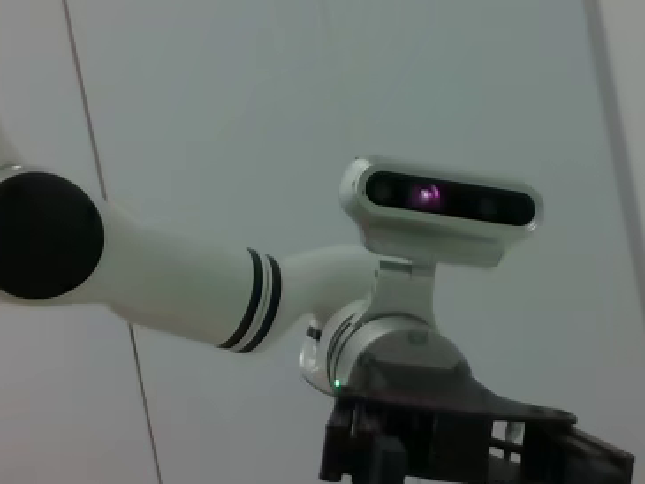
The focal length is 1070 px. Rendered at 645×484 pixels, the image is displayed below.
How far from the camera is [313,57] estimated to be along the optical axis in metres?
1.50

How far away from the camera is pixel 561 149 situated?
1509 mm

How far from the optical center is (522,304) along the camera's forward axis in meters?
1.52

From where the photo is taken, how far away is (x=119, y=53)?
150.4 centimetres

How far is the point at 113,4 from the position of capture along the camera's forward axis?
4.925 feet

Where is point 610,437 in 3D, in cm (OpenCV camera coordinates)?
(41.3, 28.0, 152.3)

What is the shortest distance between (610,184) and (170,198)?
2.048 ft

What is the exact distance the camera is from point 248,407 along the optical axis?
1510 millimetres

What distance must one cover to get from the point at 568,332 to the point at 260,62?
1.910 ft

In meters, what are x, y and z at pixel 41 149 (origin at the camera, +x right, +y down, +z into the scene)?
(-0.387, -0.129, 1.508)

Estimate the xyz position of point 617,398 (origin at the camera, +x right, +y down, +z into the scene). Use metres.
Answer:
(0.424, 0.225, 1.523)

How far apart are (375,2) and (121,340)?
0.59 meters

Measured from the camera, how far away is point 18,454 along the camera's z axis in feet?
4.96

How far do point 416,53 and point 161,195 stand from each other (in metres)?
0.41

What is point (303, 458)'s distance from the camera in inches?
59.58

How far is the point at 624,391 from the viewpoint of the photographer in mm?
1523

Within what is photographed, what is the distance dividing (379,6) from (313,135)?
20.4 centimetres

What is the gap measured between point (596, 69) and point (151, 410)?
789 mm
